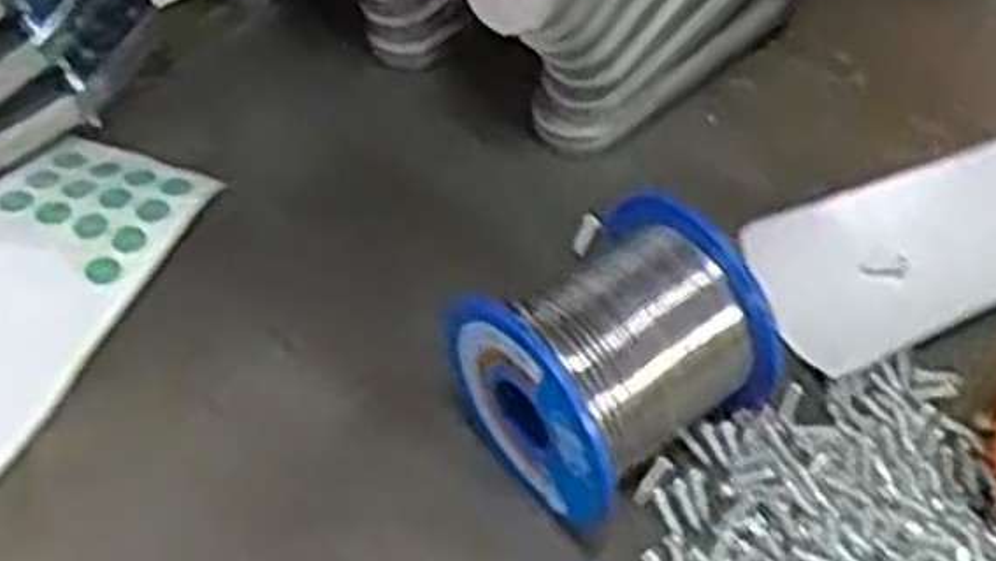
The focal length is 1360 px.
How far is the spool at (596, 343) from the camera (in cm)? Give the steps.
Opposite edges: (489, 445), (744, 256)
True size ≈ 8.2 cm
Size in pixels = √((744 − 489)² + (445 − 256)²) = 317 px
Distance = focal length × true size ÷ size in pixels = 1360 × 8.2 ÷ 317 = 35.2 cm
